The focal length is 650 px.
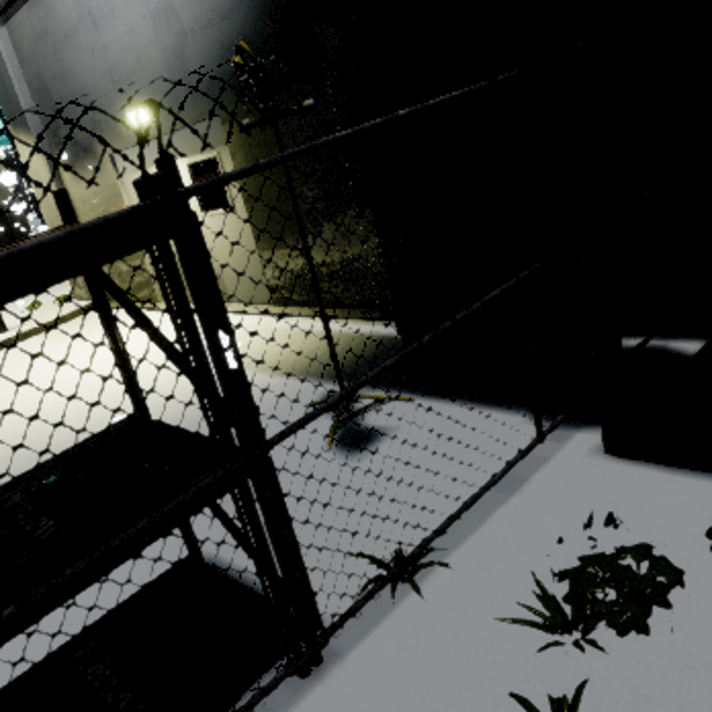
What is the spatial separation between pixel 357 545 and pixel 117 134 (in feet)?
26.6

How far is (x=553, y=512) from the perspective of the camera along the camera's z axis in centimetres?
364

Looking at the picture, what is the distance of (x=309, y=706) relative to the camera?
2.72m

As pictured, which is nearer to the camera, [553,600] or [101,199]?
[553,600]

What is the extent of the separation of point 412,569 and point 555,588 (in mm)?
641

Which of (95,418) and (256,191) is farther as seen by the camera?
(256,191)

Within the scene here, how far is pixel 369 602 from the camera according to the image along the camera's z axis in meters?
3.24

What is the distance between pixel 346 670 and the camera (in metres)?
2.86

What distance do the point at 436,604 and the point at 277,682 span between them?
0.84 m

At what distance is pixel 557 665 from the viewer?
2.74 m

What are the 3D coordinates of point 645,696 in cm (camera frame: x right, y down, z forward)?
(102, 124, 257)

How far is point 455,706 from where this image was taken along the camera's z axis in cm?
263

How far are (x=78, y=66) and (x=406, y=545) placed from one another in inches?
363

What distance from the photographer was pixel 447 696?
8.79 ft

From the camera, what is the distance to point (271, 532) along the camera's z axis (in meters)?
2.66

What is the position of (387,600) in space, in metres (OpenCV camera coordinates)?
(0.13, 1.20, 3.23)

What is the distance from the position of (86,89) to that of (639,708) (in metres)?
10.2

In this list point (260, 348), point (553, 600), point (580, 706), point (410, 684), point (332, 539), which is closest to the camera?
point (580, 706)

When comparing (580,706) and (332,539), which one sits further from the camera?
(332,539)

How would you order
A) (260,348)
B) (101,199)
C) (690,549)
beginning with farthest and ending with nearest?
(101,199) → (260,348) → (690,549)

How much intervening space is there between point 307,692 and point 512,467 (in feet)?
5.90

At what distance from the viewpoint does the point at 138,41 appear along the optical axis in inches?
326

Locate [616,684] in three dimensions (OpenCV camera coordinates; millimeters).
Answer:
(940, 1229, 2616)
